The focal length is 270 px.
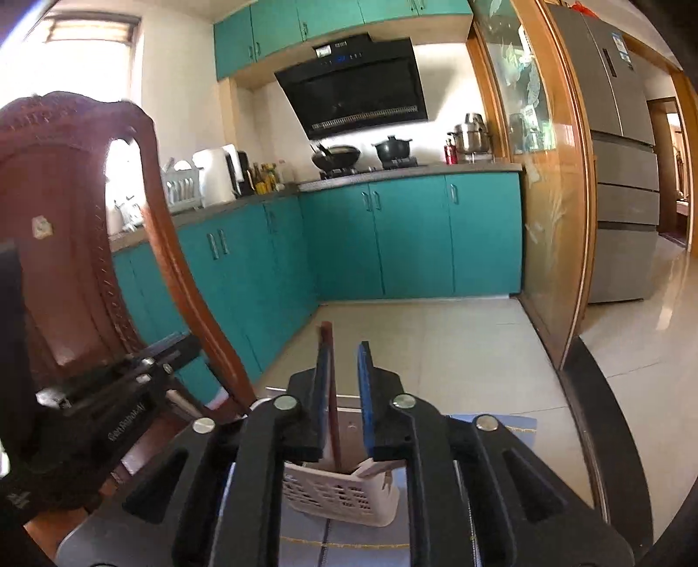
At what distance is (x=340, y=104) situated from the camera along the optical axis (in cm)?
153.6

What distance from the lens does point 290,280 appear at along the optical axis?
140.8 cm

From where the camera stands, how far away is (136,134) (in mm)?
258

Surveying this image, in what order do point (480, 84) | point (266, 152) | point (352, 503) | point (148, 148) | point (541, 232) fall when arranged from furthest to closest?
1. point (266, 152)
2. point (480, 84)
3. point (541, 232)
4. point (148, 148)
5. point (352, 503)

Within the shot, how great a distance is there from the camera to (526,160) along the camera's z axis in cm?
103.1

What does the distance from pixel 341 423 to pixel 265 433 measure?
197 mm

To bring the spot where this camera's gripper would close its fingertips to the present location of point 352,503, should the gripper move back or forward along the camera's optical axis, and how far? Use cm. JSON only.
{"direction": "forward", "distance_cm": 6.3}

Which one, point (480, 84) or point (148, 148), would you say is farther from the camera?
point (480, 84)

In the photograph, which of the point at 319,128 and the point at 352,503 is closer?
the point at 352,503

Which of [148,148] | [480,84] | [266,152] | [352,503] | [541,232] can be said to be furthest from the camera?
[266,152]

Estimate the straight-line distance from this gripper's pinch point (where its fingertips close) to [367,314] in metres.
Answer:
1.452

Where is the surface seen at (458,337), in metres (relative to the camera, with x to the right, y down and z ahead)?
(0.548, 0.264, 1.201)

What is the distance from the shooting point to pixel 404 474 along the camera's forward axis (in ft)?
0.898

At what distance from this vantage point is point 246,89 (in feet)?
5.514

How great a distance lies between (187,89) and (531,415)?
2.440m

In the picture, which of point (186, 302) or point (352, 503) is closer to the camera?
point (352, 503)

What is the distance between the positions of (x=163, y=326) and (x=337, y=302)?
118.2cm

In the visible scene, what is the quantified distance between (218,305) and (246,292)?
0.170 metres

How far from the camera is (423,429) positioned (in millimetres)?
63

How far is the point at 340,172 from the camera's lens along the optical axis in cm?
158.5

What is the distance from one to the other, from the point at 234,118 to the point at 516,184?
1852mm

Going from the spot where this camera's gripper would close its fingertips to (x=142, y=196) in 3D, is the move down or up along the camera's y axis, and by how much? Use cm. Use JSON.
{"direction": "up", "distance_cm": 15.8}

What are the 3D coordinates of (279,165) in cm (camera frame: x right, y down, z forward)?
(-52.2, -94.0, 196.0)

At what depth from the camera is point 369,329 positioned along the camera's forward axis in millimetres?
1413

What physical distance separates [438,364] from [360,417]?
95.3cm

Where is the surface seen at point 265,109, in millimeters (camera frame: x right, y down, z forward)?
(-662, -1432, 1813)

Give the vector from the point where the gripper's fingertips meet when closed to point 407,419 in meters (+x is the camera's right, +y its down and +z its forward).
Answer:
(0.017, 0.003, -0.059)
